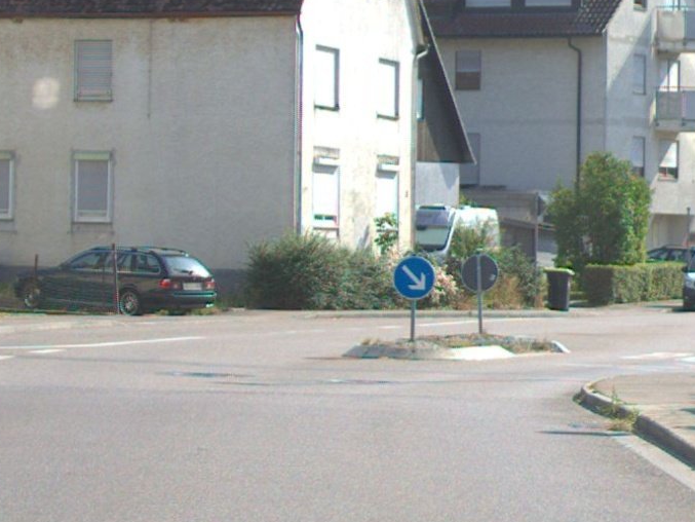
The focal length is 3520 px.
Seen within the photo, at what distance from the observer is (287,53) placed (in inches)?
3151

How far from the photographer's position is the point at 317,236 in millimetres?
78021

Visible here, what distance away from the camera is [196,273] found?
7385 cm

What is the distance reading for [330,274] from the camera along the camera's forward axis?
3046 inches

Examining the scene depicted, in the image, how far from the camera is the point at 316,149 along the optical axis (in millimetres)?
79850
